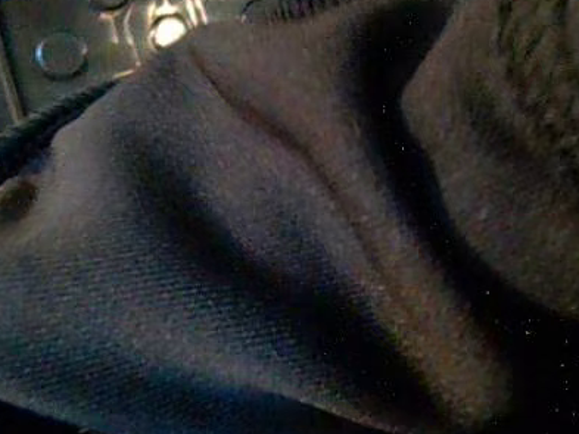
Can you measure the spot at (292, 319) to the dark garment at (338, 219) in cm? Reply in plain English. Somewhere around 1.2 cm.
Estimate the distance between the camera and the spot at (64, 24). Measure in cm. Reply in plain English. It's roughly 29.8 cm from the lens.
So how far is the spot at (64, 24) from the spot at (419, 106) in cm? Reply in plain English. Approximately 28.2 cm.
